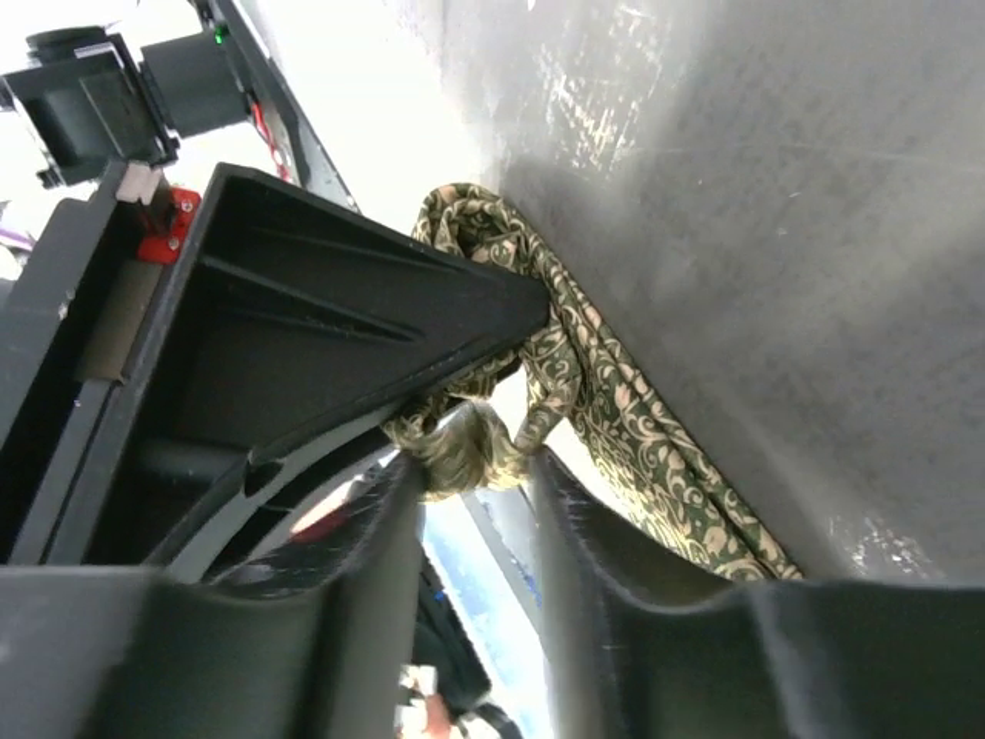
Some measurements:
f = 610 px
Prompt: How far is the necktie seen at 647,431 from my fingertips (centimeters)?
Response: roughly 4.3 cm

